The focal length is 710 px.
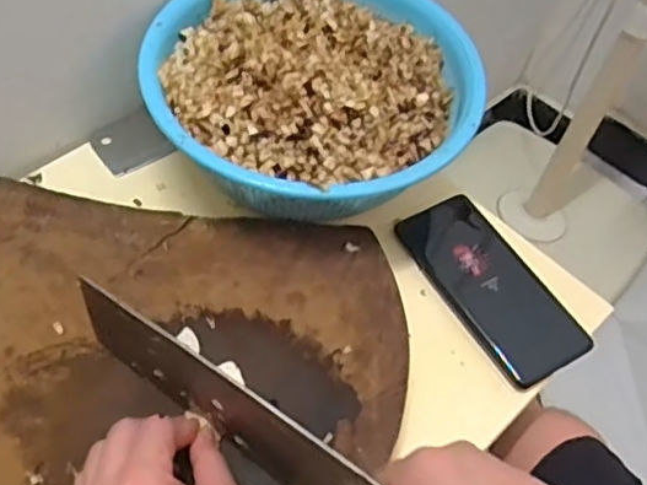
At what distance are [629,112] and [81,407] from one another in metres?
1.08

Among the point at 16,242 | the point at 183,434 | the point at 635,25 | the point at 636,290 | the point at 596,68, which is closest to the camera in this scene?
the point at 183,434

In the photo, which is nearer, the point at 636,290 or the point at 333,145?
the point at 333,145

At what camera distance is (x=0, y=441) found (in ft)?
1.39

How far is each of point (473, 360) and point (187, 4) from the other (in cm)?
36.0

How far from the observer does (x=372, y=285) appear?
521 millimetres

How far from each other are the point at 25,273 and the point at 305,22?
28.2 cm

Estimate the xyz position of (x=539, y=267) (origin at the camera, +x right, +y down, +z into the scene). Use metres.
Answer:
(0.169, 0.019, 0.575)

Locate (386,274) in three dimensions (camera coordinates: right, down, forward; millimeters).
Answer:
(45, 23, 528)

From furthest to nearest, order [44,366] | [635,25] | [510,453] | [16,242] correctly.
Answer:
[635,25] > [510,453] > [16,242] > [44,366]

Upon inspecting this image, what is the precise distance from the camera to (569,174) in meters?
1.12

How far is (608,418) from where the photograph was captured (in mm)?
1085

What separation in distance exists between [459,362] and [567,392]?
66.2 centimetres

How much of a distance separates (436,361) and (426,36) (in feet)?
0.88

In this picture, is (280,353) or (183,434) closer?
(183,434)

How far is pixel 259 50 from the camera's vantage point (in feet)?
1.71

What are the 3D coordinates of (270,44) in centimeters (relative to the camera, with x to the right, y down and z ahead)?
(-4.0, -14.7, 52.3)

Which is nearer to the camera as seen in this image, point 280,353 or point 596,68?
point 280,353

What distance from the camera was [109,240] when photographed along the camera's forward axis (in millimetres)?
511

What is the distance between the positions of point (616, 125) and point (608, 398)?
0.46m

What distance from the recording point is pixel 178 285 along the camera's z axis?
1.641ft

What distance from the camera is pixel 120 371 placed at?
0.46 meters

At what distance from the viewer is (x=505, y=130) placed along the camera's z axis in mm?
1200
